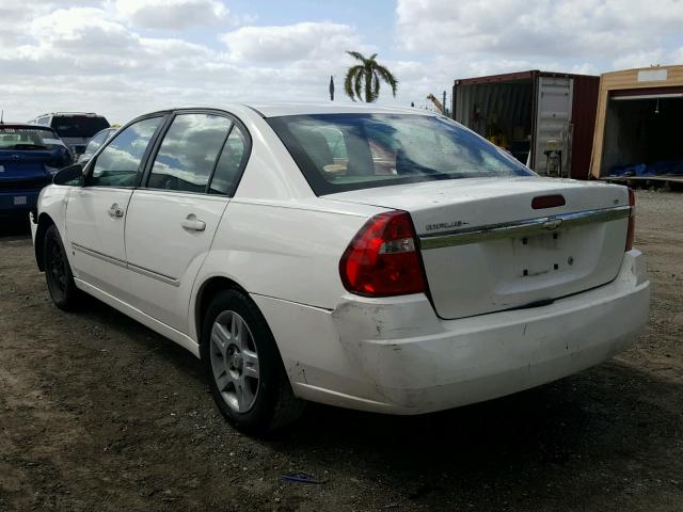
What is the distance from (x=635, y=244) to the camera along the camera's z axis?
347 inches

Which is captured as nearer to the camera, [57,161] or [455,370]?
[455,370]

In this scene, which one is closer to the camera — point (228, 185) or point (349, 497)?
point (349, 497)

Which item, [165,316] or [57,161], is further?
[57,161]

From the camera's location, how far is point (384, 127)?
3703mm

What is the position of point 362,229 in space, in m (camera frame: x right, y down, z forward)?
(0.08, -0.10, 2.66)

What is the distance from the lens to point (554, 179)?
340 centimetres

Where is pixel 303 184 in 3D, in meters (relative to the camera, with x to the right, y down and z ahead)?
(-0.16, -0.31, 3.09)

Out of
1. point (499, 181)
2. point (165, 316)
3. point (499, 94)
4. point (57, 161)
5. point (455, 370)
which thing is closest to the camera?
point (455, 370)

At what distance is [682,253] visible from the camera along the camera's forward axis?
809cm

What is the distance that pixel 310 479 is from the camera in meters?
2.99

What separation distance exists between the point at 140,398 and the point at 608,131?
16.1 m

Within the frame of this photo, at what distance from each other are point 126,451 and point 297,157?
1.57 meters

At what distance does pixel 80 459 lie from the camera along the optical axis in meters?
3.19

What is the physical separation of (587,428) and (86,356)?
3097mm

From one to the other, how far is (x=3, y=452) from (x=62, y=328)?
6.99ft

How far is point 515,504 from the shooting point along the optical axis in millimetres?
2744

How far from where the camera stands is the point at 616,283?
3262 mm

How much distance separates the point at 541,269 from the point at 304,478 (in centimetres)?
132

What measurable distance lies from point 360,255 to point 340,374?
485 millimetres

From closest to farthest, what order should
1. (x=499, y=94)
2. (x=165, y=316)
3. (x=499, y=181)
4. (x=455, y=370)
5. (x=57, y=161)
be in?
(x=455, y=370) < (x=499, y=181) < (x=165, y=316) < (x=57, y=161) < (x=499, y=94)

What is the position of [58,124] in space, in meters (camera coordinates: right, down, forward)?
(-8.11, -3.77, 20.30)

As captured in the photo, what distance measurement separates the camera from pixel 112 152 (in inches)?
188
